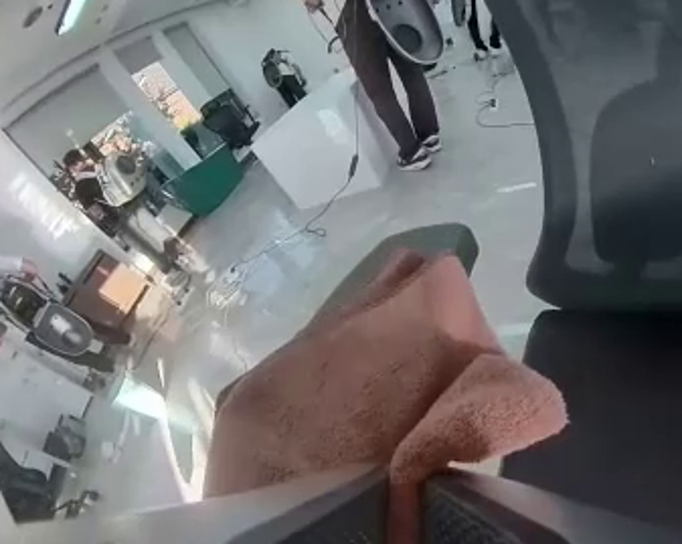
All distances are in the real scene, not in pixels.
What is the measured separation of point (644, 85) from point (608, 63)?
52mm

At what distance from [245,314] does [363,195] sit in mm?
1072

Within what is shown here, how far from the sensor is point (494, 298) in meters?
0.983

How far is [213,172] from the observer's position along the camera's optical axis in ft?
14.157

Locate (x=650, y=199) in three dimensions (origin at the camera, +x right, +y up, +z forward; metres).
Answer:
(0.372, 0.108, 0.259)

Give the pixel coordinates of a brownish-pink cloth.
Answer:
(385, 381)

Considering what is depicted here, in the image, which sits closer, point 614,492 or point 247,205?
point 614,492

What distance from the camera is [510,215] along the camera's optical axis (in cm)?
120.6

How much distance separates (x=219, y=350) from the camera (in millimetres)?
1826

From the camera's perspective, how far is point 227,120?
4977mm

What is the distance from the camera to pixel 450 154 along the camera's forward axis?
1826mm

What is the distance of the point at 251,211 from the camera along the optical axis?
3.195 metres

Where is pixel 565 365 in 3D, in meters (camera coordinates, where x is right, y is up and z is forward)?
(0.296, -0.121, 0.323)

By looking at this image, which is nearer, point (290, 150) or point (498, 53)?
point (290, 150)

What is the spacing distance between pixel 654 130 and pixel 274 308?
1747mm

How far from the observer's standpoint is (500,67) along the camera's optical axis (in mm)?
2589

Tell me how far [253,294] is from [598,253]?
6.291 ft
